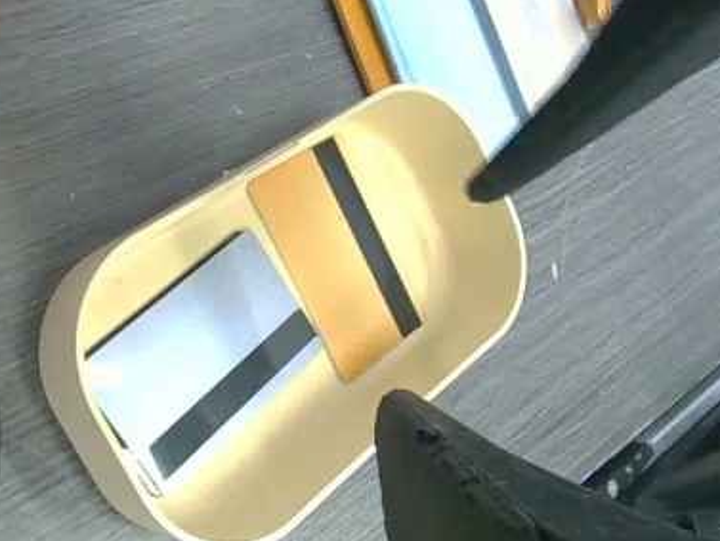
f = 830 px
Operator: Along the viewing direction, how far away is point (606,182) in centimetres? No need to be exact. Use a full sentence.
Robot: Seen from the camera, point (606,182) lies at a depth of 46 centimetres.
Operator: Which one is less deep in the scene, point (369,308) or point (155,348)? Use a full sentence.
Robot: Between point (369,308) and point (155,348), the one closer to the camera is point (155,348).
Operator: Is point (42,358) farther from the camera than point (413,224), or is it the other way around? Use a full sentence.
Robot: When point (42,358) and point (413,224) are compared by camera distance, the farther is point (413,224).
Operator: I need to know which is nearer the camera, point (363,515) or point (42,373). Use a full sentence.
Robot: Between point (42,373) and point (363,515), the nearer to the camera turns out to be point (42,373).
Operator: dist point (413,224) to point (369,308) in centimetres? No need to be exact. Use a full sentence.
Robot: distance from point (413,224) to point (369,308) is roughly 4 centimetres
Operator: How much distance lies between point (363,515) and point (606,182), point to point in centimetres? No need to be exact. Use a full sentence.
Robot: The vector from point (363,515) to point (606,182) has a length of 23 centimetres.
